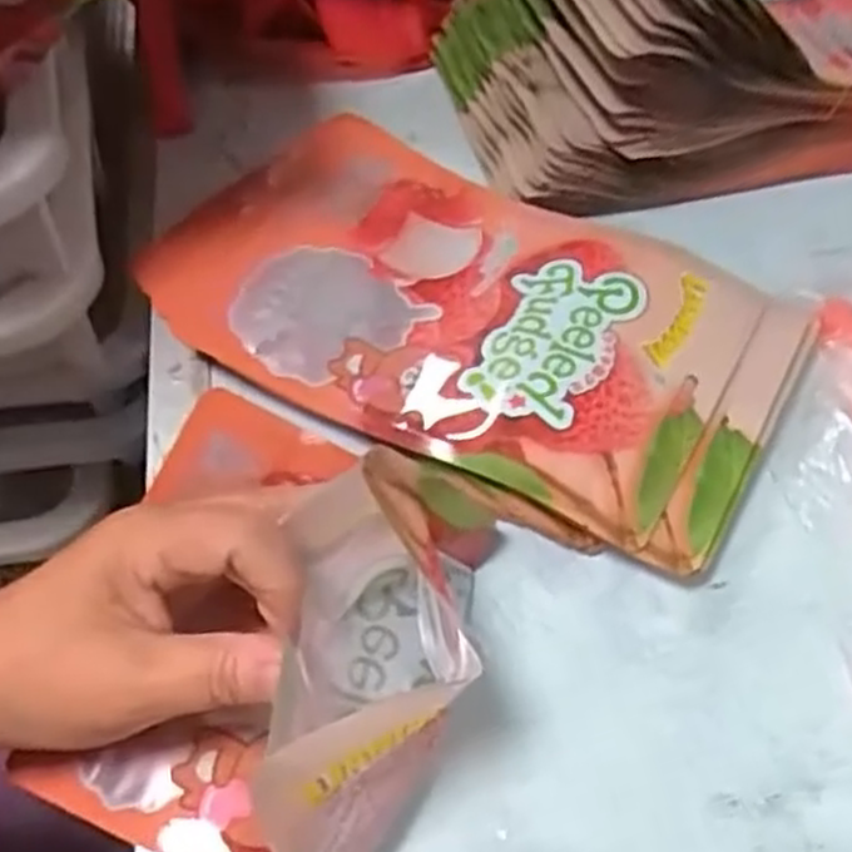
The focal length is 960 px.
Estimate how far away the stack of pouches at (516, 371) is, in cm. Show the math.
Opposite edges: (145, 249), (738, 511)
Real size ≈ 28.5 cm
Size in the image = √((738 - 145)² + (511 - 249)²) = 648 px
Depth = focal length × real size / size in the image = 960 × 28.5 / 648 = 42.2 cm
